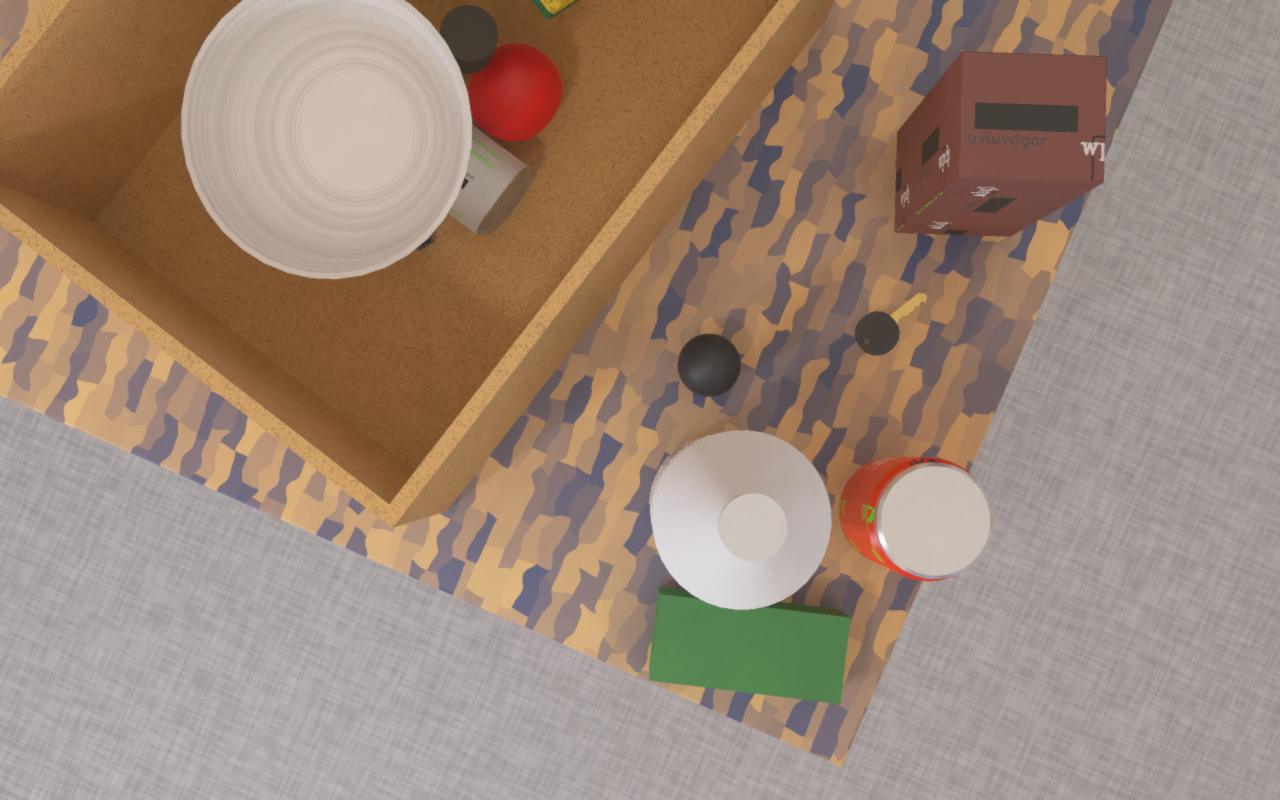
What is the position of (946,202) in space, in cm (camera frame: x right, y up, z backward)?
(17.2, 11.1, -88.7)

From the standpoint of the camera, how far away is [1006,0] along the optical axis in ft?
3.34

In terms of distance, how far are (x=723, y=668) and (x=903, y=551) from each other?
0.16 m

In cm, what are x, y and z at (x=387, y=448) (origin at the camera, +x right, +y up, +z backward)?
(-16.1, -3.1, -100.6)

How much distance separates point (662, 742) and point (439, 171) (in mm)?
947

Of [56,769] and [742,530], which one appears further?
[56,769]

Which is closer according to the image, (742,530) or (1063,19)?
(742,530)

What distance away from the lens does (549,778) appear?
1659 millimetres

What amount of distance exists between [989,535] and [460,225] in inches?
15.27

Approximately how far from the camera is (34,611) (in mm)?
1665

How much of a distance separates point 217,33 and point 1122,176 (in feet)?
3.71

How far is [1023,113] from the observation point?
80.8 cm

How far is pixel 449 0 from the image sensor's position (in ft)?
3.33

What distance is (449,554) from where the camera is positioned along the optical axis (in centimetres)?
100.6

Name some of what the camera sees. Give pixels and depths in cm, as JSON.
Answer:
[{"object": "bottle", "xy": [740, 518], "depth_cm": 69.7}, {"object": "bowl", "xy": [326, 132], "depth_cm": 87.4}]

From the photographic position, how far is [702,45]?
3.326ft

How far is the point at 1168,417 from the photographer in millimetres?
1671

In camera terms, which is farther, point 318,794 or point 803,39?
point 318,794
